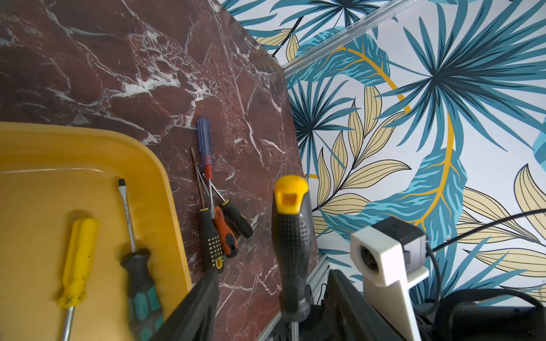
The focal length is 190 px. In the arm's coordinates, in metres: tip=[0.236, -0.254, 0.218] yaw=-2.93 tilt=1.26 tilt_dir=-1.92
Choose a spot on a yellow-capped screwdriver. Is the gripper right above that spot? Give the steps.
Yellow-capped screwdriver: pixel (78, 263)
Spot straight below the gripper: (97, 276)
Offset right in the image ≈ -0.023 m
Offset up in the image ≈ 0.009 m
Image right, in the arm's axes = (cos(yaw), sin(yaw)) = (cos(-2.93), sin(-2.93)) = (-0.978, -0.210)
Image up, in the arm's axes = (-sin(yaw), cos(yaw)) = (0.210, -0.978)
Move = offset right * image right + offset up * image up = -0.023 * (-0.978, -0.210) + 0.009 * (0.210, -0.978) = (0.024, -0.004) m
Target = tip + move = (0.236, -0.254) + (0.024, -0.004) = (0.260, -0.258) m
Distance to move = sqrt(0.024^2 + (-0.004)^2) = 0.024 m
Lined up (within 0.02 m)? 0.024 >= 0.02, so no
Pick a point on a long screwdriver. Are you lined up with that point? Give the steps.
Long screwdriver: pixel (145, 306)
Spot straight below the gripper: (97, 276)
Offset right in the image ≈ 0.039 m
Offset up in the image ≈ -0.026 m
Image right, in the arm's axes = (cos(yaw), sin(yaw)) = (cos(-2.93), sin(-2.93)) = (-0.978, -0.210)
Image up, in the arm's axes = (-sin(yaw), cos(yaw)) = (0.210, -0.978)
Move = offset right * image right + offset up * image up = 0.039 * (-0.978, -0.210) + (-0.026) * (0.210, -0.978) = (-0.044, 0.017) m
Target = tip + move = (0.236, -0.254) + (-0.044, 0.017) = (0.192, -0.237) m
Distance to move = sqrt((-0.044)^2 + 0.017^2) = 0.047 m
Lined up (within 0.02 m)? 0.047 >= 0.02, so no
